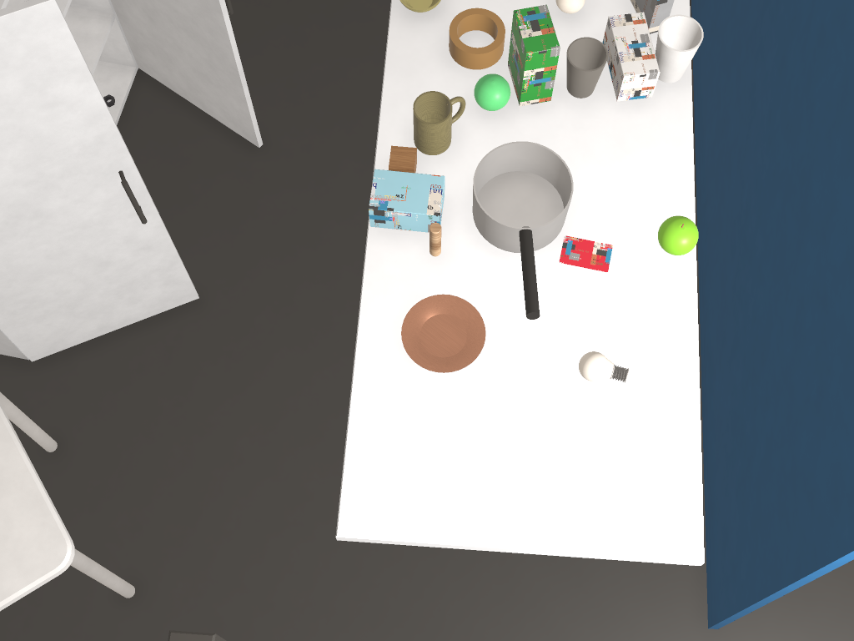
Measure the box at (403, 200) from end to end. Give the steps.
Physical size ≈ 12.4 cm
Opposite edges: (370, 197), (442, 204)
Size in pixels = √((442 - 370)² + (204 - 197)²) = 72 px
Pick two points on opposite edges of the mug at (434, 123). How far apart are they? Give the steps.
Physical size ≈ 11.2 cm
Opposite edges: (428, 155), (441, 93)
Size in pixels = √((441 - 428)² + (155 - 93)²) = 63 px
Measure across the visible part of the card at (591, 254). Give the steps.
Physical size ≈ 8.4 cm
Opposite edges: (562, 249), (610, 258)
Size in pixels = √((610 - 562)² + (258 - 249)²) = 49 px
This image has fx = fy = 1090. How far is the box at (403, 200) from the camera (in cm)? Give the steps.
Distance = focal length × physical size / size in pixels = 1090 × 12.4 / 72 = 187.7 cm
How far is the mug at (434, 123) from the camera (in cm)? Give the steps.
Distance = focal length × physical size / size in pixels = 1090 × 11.2 / 63 = 193.8 cm
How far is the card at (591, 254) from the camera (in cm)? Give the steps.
Distance = focal length × physical size / size in pixels = 1090 × 8.4 / 49 = 186.9 cm
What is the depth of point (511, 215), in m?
1.93
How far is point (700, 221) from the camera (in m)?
2.62
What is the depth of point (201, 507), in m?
2.39
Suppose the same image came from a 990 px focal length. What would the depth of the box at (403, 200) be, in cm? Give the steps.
Distance = focal length × physical size / size in pixels = 990 × 12.4 / 72 = 170.5 cm
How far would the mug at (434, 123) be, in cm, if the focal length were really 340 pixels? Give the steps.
Distance = focal length × physical size / size in pixels = 340 × 11.2 / 63 = 60.4 cm
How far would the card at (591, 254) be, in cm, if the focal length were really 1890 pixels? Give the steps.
Distance = focal length × physical size / size in pixels = 1890 × 8.4 / 49 = 324.0 cm
